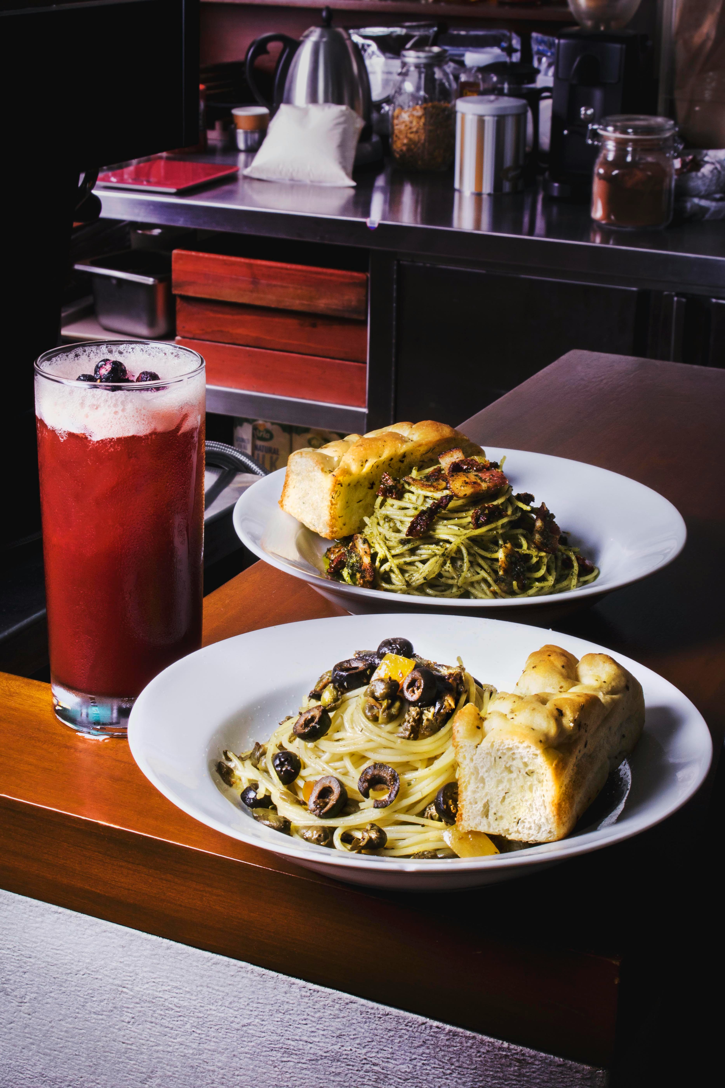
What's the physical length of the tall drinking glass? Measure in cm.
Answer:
18.0
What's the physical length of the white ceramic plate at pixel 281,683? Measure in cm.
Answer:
25.4
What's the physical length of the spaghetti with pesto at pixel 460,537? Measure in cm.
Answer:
14.9
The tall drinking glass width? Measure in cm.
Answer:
7.1
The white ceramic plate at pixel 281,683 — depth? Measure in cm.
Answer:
82.1
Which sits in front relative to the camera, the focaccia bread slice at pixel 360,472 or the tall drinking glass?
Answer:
tall drinking glass
